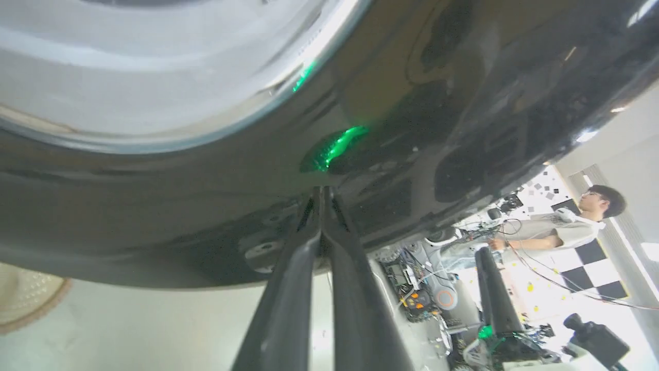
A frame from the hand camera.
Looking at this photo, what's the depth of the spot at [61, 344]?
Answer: Roughly 335 millimetres
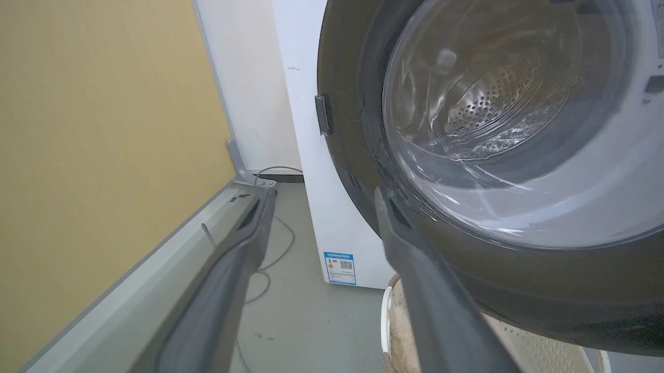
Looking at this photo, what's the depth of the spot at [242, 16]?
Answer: Roughly 865 millimetres
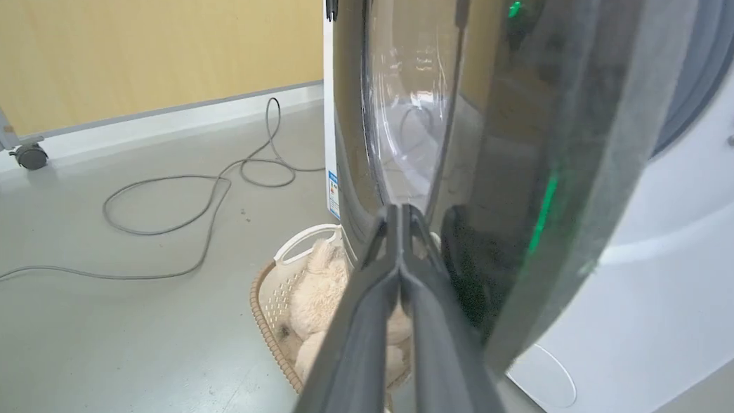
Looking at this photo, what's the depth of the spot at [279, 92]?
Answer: Roughly 1179 millimetres
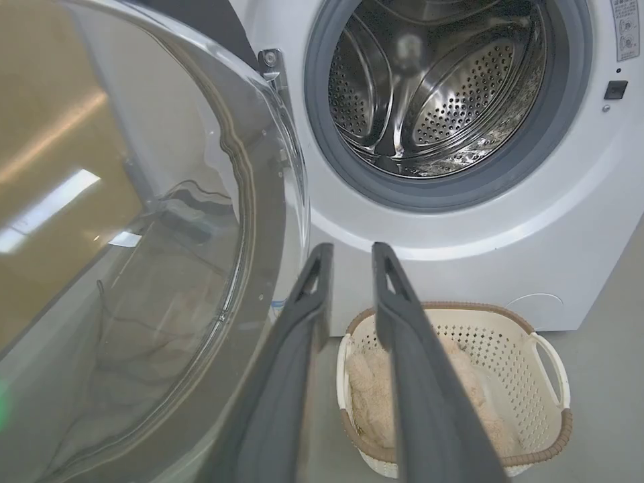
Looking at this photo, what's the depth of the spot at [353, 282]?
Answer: Roughly 565 millimetres
